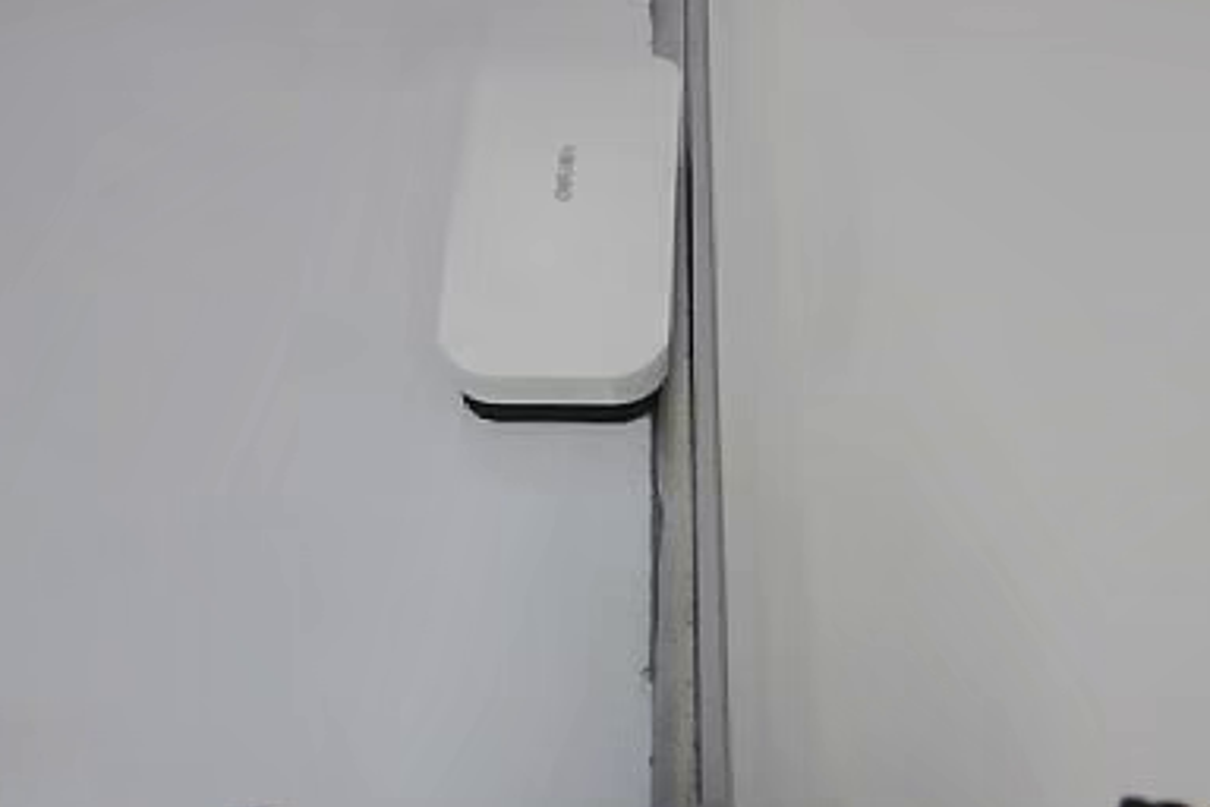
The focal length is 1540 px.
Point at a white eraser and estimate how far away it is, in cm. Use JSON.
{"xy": [559, 260], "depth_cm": 43.4}
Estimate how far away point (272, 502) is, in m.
0.398
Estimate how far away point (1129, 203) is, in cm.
47.2
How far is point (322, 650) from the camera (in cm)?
37.3
